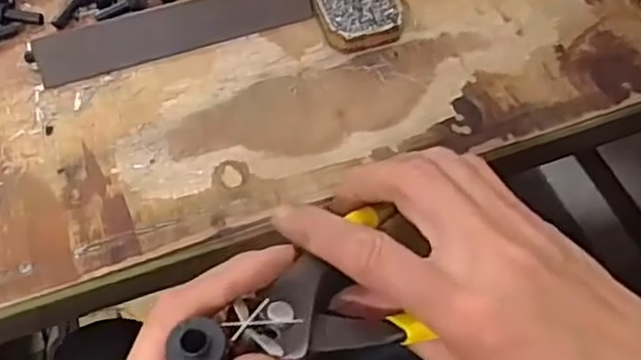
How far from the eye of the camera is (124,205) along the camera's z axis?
1.466 ft

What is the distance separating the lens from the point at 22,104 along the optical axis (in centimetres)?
48.9

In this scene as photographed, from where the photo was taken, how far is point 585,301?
248 millimetres

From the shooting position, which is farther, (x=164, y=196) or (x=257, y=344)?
(x=164, y=196)

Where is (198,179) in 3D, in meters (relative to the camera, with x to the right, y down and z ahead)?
(-0.084, -0.001, 0.455)

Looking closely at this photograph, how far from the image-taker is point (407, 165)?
263 mm

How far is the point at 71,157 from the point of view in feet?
1.528

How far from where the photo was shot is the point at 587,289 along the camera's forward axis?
252 millimetres

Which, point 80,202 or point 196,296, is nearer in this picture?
point 196,296

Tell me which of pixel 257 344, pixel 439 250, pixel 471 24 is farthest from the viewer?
pixel 471 24

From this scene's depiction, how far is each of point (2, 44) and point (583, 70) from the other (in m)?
0.450

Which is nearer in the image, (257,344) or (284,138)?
(257,344)

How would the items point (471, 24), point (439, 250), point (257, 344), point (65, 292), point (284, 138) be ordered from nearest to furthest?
point (257, 344) < point (439, 250) < point (65, 292) < point (284, 138) < point (471, 24)

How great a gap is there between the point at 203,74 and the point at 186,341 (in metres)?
0.324

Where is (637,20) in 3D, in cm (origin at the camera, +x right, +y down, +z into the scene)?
(23.8, -12.0, 51.6)

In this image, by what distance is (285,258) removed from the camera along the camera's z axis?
238mm

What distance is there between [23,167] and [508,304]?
35.9 cm

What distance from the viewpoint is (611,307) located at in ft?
0.832

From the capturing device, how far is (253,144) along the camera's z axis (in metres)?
0.471

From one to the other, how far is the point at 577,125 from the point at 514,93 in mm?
47

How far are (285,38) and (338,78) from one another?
60 mm

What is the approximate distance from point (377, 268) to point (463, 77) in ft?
0.942

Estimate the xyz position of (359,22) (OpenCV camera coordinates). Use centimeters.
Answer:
(3.0, -12.1, 51.0)
